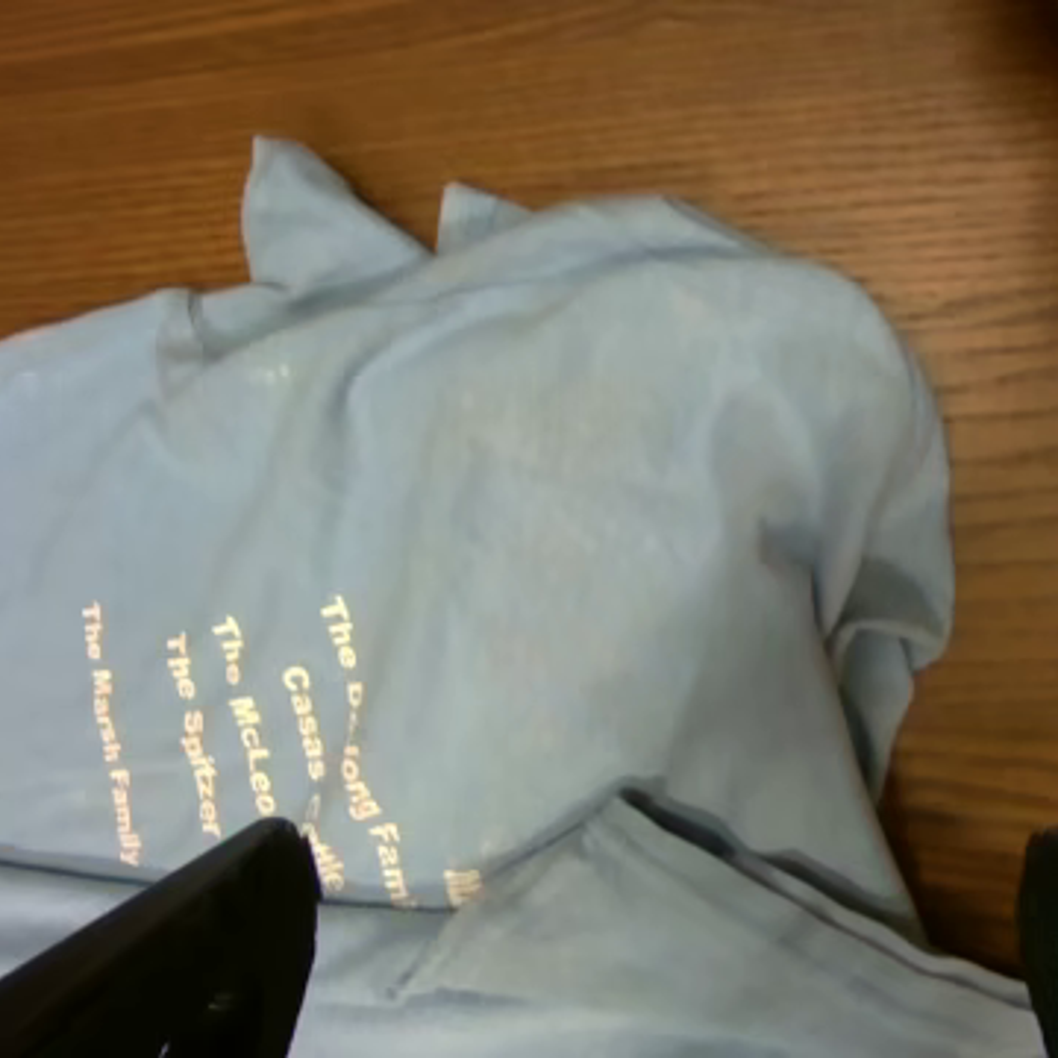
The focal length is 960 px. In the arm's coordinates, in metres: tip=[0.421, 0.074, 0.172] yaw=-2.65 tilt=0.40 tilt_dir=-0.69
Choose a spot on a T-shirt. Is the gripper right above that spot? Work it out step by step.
T-shirt: at (415, 548)
Going straight down, the gripper lands at: (766, 615)
Error right in the picture ≈ -0.106 m
Error up in the picture ≈ 0.016 m
Picture right, in the arm's axes = (cos(yaw), sin(yaw)) = (cos(-2.65), sin(-2.65)) = (-0.882, -0.472)
Picture up, in the arm's axes = (-sin(yaw), cos(yaw)) = (0.472, -0.882)
Move = error right × picture right + error up × picture up = -0.106 × (-0.882, -0.472) + 0.016 × (0.472, -0.882) = (0.101, 0.036) m
Target = tip + move = (0.421, 0.074) + (0.101, 0.036) = (0.522, 0.110) m
Length of the move = √(0.101² + 0.036²) = 0.107 m
Lined up (within 0.02 m)? 0.107 ≥ 0.02, so no
